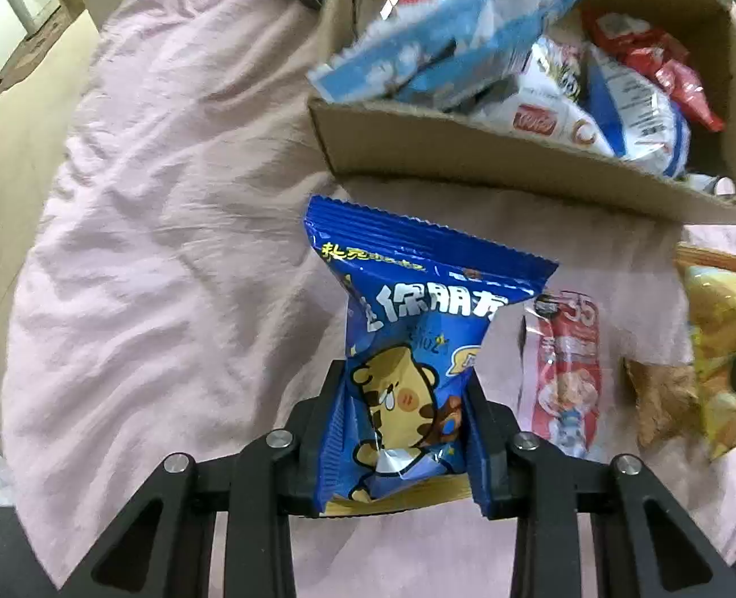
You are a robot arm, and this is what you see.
Prompt: How much is the distance from the red sachet at (x=567, y=370) to the blue packet at (x=416, y=353)?
Response: 0.112 meters

Prompt: How much is the distance from point (x=683, y=318) to point (x=380, y=524)?
Response: 0.230 meters

Prompt: How much is the distance from point (x=566, y=372) to point (x=167, y=210)?
Response: 0.220 meters

